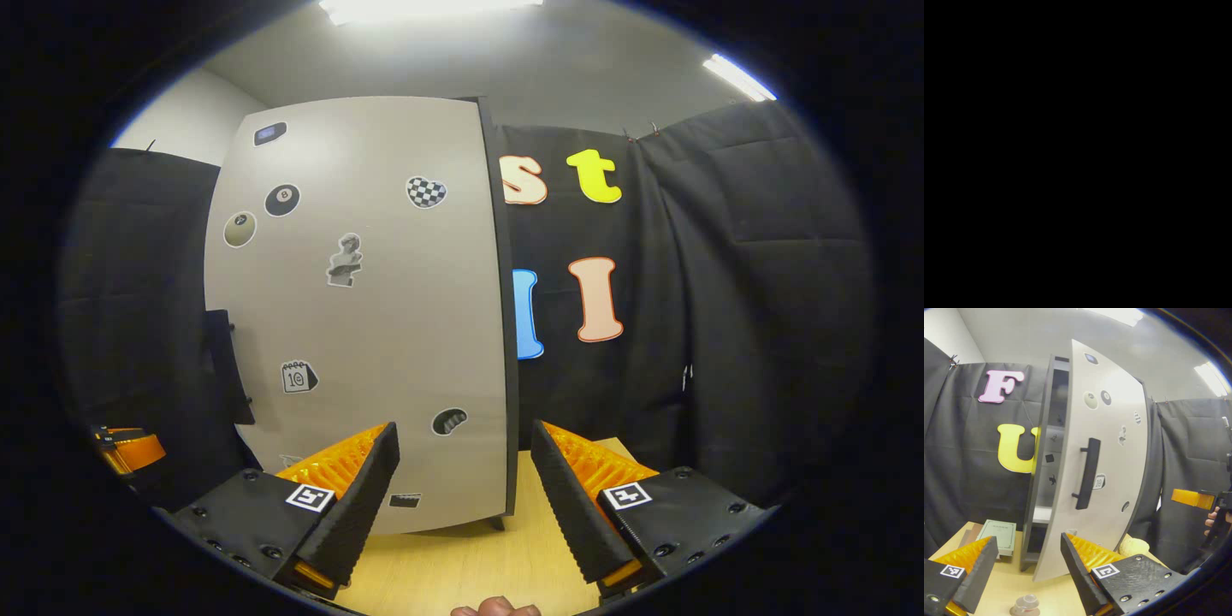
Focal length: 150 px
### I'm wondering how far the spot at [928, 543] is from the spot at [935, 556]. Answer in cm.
52.7 centimeters

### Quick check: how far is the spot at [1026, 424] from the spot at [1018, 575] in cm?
97.6 centimeters

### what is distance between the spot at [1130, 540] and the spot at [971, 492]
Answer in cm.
106.5 centimeters

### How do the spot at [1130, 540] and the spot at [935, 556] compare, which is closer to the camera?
The spot at [935, 556]

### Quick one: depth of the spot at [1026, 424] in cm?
89.1 centimeters

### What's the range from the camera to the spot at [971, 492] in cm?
73.5 centimeters

